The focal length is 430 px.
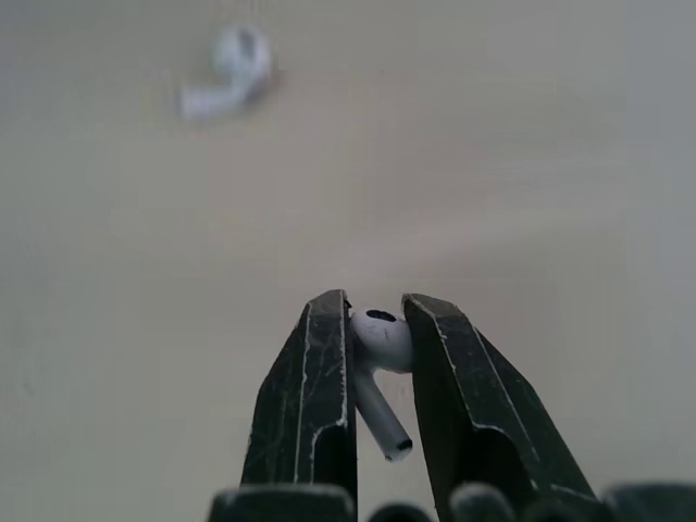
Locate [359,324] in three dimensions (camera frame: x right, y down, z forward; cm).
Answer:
(0.2, 1.3, 8.9)

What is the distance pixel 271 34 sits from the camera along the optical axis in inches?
4.85

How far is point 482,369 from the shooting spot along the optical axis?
0.220 ft

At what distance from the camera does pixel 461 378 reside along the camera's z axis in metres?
0.065

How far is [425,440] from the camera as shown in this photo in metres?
0.076

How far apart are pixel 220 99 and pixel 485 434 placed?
4.30 inches

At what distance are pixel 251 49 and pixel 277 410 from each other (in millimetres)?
104

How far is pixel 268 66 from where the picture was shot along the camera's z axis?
0.123 metres

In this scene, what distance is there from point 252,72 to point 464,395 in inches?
4.14

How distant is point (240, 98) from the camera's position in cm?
12.2

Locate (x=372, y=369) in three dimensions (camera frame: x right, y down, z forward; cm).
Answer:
(0.5, 2.2, 8.8)

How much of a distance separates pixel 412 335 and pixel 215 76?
0.298ft

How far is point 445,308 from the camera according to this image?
0.083m

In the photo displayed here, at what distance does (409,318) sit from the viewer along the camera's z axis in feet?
0.305

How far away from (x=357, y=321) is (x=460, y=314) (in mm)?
22

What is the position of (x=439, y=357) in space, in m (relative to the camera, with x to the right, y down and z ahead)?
(0.015, 0.016, 0.072)

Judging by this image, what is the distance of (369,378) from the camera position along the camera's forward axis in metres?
0.087
